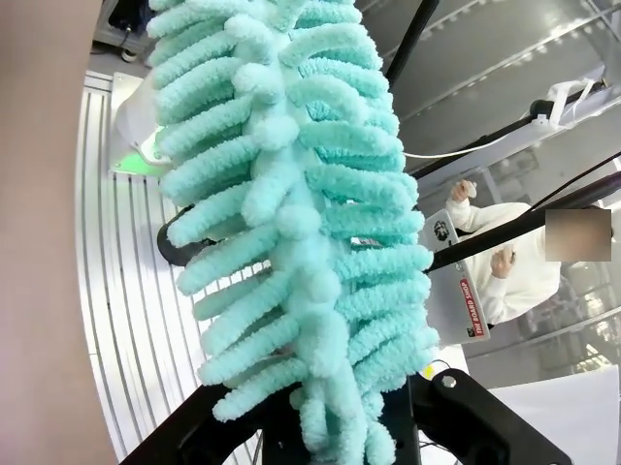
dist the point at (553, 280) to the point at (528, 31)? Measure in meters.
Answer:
1.92 m
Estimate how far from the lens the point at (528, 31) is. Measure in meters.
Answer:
1.89 m
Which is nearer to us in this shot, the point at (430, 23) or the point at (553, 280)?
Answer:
the point at (553, 280)
